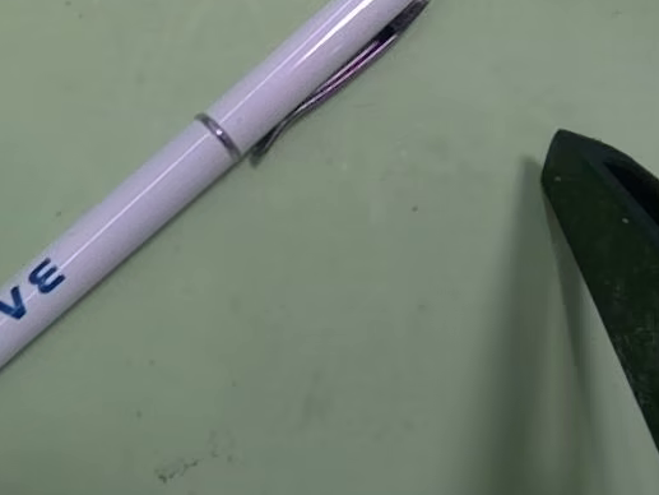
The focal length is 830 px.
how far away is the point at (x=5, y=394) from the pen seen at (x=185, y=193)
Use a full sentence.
Measured point to point, the pen seen at (x=185, y=193) and the point at (x=5, y=394) are 4.0 centimeters apart.
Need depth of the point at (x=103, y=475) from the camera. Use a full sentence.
The estimated depth of the point at (x=103, y=475) from the camera is 12.0 centimeters.
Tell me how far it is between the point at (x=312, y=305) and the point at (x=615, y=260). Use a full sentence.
The direct distance between the point at (x=312, y=305) and the point at (x=615, y=260) works out to 4.2 centimeters.
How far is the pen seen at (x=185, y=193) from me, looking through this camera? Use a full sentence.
The depth of the pen seen at (x=185, y=193) is 12.0 centimeters.
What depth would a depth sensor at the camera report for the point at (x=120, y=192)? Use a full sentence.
From the lens, the point at (x=120, y=192) is about 11.8 centimeters away.
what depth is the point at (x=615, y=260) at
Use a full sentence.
The distance from the camera to the point at (x=615, y=260) is 11.1 centimeters.
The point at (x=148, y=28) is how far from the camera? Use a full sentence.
Relative to the camera, the point at (x=148, y=28) sits at a depth of 12.8 centimeters.
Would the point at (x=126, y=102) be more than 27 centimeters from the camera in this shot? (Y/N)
N
